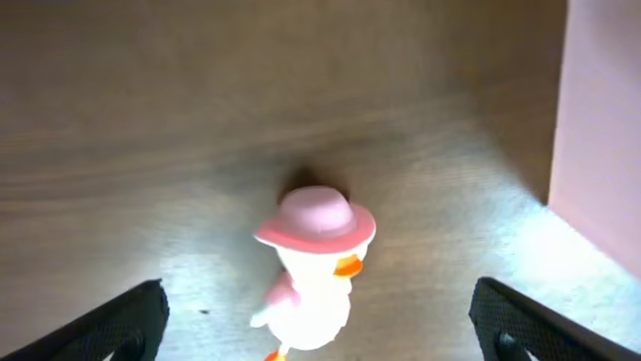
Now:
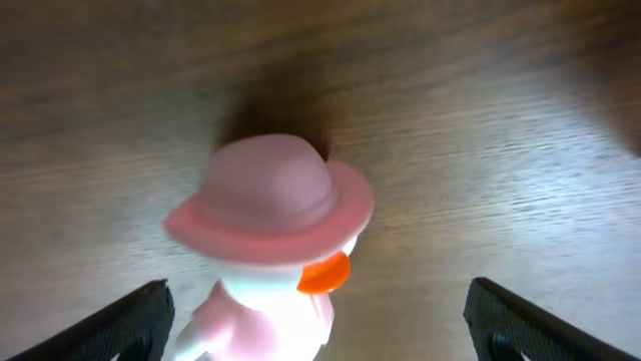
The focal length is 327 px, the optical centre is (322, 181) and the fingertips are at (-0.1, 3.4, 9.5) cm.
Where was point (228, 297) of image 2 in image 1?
[288, 283]
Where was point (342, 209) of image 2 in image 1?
[358, 229]
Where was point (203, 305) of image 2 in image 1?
[272, 289]
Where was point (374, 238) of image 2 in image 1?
[377, 254]
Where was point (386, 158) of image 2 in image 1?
[385, 203]
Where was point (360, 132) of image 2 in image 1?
[368, 187]
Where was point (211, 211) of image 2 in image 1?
[283, 226]
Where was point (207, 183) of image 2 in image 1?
[281, 214]
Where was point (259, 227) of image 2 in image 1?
[314, 237]
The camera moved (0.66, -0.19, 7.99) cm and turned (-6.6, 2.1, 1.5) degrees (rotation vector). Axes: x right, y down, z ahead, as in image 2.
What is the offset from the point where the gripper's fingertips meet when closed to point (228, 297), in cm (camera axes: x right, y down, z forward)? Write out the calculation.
In image 1: (288, 283)
Lens distortion: small
Corrected for the turn = (288, 283) rotated by (6.6, -2.1, -1.5) degrees = (279, 244)
Disparity in y = 244 - 297 = -53 px
Pixels from centre = 244 - 181 = 63 px
Depth = (focal length * move down - pixels from centre * move ahead) / disparity = (327 * (-0.19) - 63 * 7.99) / (-53) = (-62.13 - 503.37) / (-53) = -565.5 / (-53) = 10.7 cm
Right of the camera = (x - centre x) * depth / focal length = (228 - 322) * 10.7 / 327 = -3.1 cm
Down from the camera = (y - centre y) * depth / focal length = (297 - 181) * 10.7 / 327 = 3.8 cm
Offset = (right, down, depth) - fingertips = (-3.1, 3.8, 10.7) - (-0.1, 3.4, 9.5) = (-3.0, 0.4, 1.2) cm
Would closing now pinch that exact spot? maybe
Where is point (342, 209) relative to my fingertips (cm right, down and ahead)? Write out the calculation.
In image 1: (358, 229)
Lens distortion: small, but the point shifts too little to triangulate reliably
Estimated depth ~ 9.8 cm
Right of the camera = (x - centre x) * depth / focal length = (342 - 322) * 9.8 / 327 = 0.6 cm
Down from the camera = (y - centre y) * depth / focal length = (209 - 181) * 9.8 / 327 = 0.8 cm
Offset = (right, down, depth) - fingertips = (0.6, 0.8, 9.8) - (-0.1, 3.4, 9.5) = (0.7, -2.6, 0.3) cm
Would closing now pinch that exact spot? no
